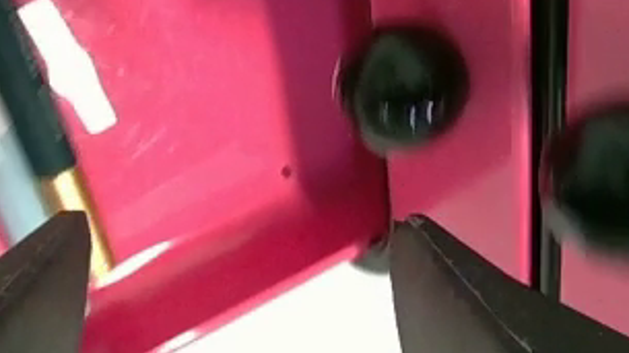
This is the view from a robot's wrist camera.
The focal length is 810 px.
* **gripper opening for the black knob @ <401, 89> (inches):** 1.1
